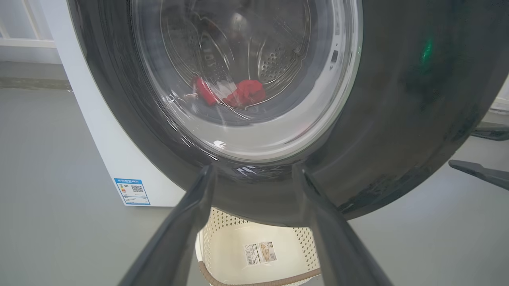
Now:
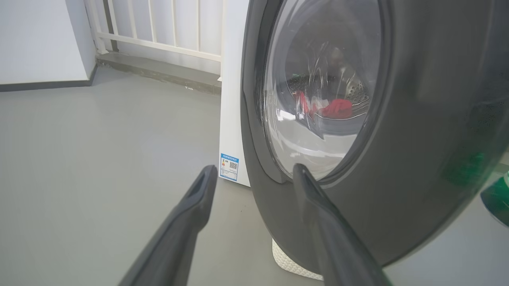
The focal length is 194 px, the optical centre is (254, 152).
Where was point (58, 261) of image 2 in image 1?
out of view
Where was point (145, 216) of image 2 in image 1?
out of view
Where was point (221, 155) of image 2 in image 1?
[115, 180]
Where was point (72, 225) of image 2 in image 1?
out of view
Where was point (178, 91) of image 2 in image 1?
[59, 98]
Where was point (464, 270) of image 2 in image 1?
[399, 221]
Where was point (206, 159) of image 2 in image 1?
[107, 184]
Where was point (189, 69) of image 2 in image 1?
hidden
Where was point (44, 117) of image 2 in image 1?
out of view
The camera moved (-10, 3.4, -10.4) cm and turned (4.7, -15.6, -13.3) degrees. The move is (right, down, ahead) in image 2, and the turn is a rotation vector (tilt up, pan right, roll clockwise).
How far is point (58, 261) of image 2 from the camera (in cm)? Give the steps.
Same point in image 1: out of view, so can't triangulate
Depth by eye ≈ 40.9 cm
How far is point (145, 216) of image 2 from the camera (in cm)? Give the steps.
Same point in image 1: out of view, so can't triangulate
Depth by eye ≈ 53.6 cm
